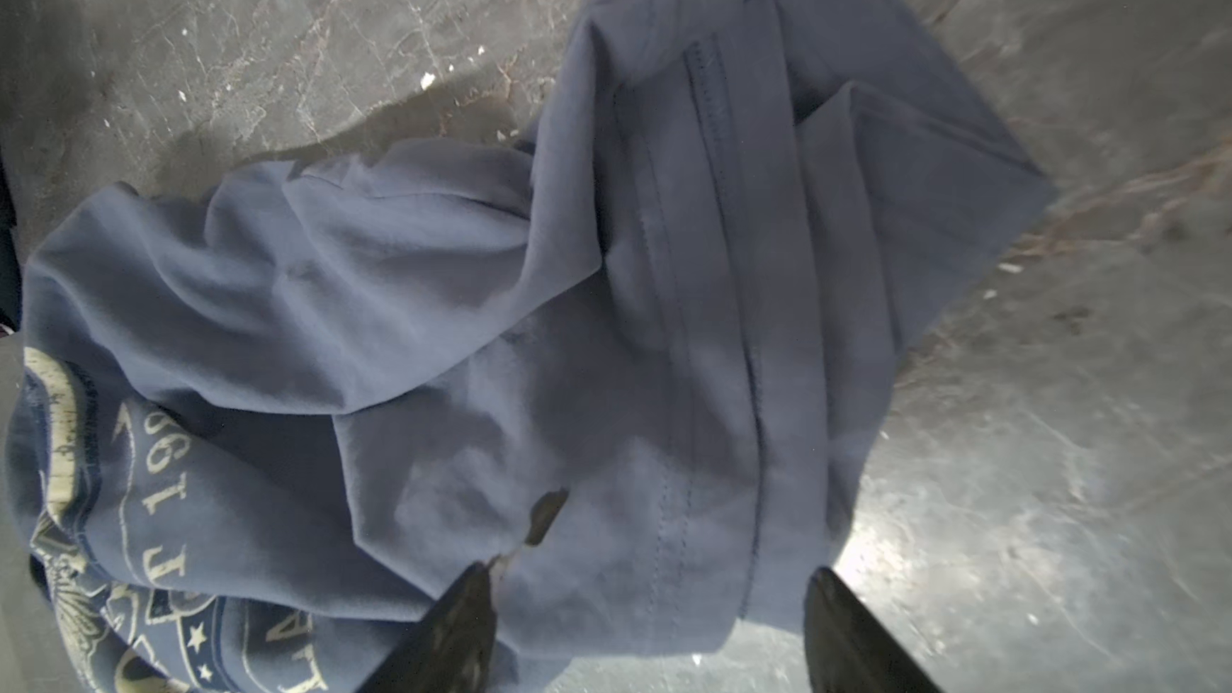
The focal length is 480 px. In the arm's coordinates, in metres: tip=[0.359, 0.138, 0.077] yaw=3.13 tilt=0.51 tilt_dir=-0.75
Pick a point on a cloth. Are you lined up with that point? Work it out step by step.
Cloth: at (333, 358)
Spot straight below the gripper: (704, 498)
Error right in the image ≈ -0.137 m
Error up in the image ≈ 0.024 m
Image right, in the arm's axes = (cos(yaw), sin(yaw)) = (cos(3.13), sin(3.13)) = (-1.000, 0.012)
Image up, in the arm's axes = (-sin(yaw), cos(yaw)) = (-0.012, -1.000)
Move = error right * image right + error up * image up = -0.137 * (-1.000, 0.012) + 0.024 * (-0.012, -1.000) = (0.137, -0.026) m
Goal = tip + move = (0.359, 0.138) + (0.137, -0.026) = (0.496, 0.112) m
Length of the move = sqrt(0.137^2 + (-0.026)^2) = 0.139 m
Lined up (within 0.02 m)? 0.139 >= 0.02, so no
